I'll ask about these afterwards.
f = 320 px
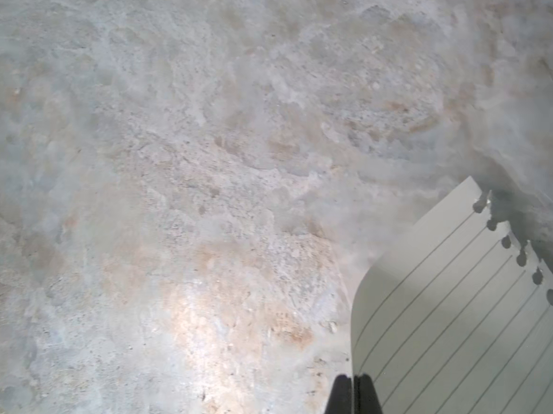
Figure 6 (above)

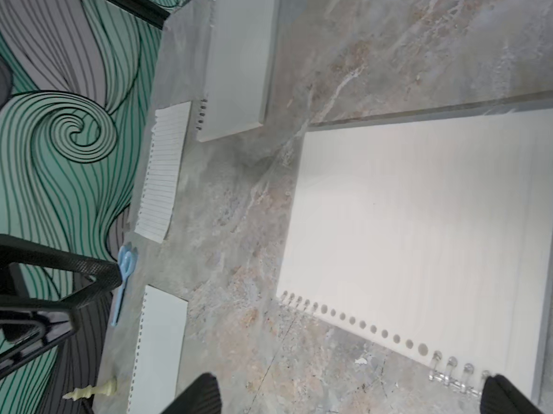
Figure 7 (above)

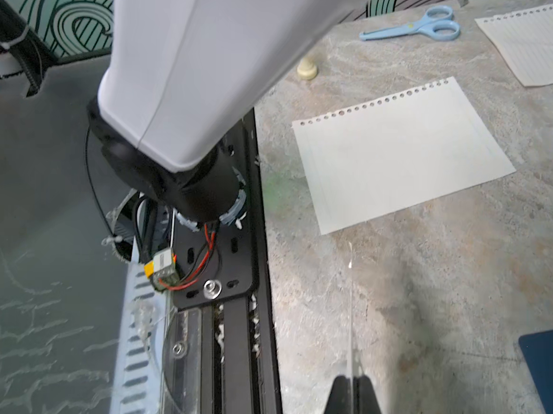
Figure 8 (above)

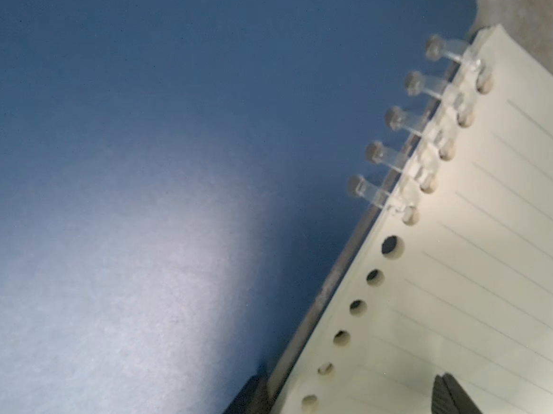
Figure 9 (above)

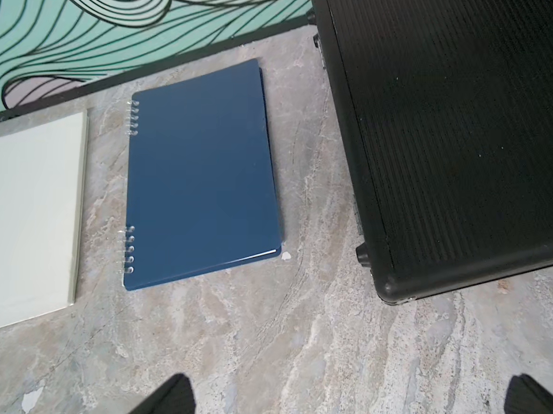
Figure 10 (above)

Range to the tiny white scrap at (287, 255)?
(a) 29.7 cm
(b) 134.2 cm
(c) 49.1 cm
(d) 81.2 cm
(a) 29.7 cm
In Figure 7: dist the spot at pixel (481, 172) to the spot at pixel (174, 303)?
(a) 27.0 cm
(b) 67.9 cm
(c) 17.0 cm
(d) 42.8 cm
(d) 42.8 cm
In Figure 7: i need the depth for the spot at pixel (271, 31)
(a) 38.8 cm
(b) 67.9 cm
(a) 38.8 cm
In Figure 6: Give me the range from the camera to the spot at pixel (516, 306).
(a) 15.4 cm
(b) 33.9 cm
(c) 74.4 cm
(a) 15.4 cm
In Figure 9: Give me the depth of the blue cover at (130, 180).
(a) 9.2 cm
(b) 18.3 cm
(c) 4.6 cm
(a) 9.2 cm
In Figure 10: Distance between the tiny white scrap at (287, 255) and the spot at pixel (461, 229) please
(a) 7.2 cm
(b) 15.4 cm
(b) 15.4 cm
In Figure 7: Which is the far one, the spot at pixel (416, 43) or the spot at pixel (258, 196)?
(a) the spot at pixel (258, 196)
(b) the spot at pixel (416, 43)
(a) the spot at pixel (258, 196)
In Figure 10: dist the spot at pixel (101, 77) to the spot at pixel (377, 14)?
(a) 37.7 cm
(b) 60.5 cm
(a) 37.7 cm
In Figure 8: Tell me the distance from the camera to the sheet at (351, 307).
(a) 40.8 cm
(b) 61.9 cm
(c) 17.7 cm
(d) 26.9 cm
(d) 26.9 cm
